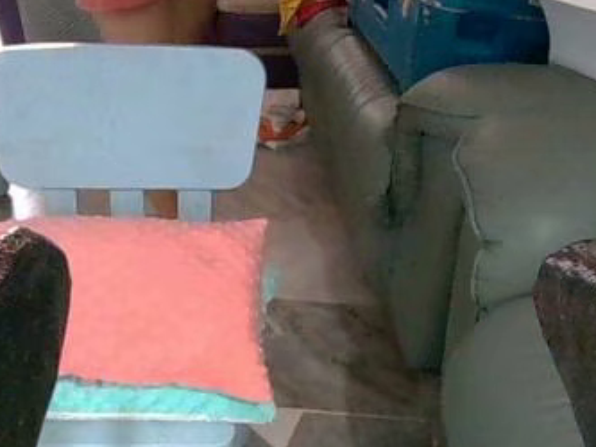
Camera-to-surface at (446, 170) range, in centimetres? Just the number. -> 106.6
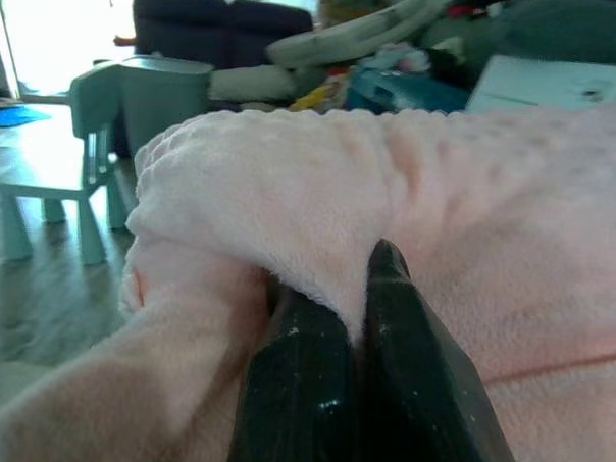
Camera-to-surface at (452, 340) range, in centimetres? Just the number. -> 6.6
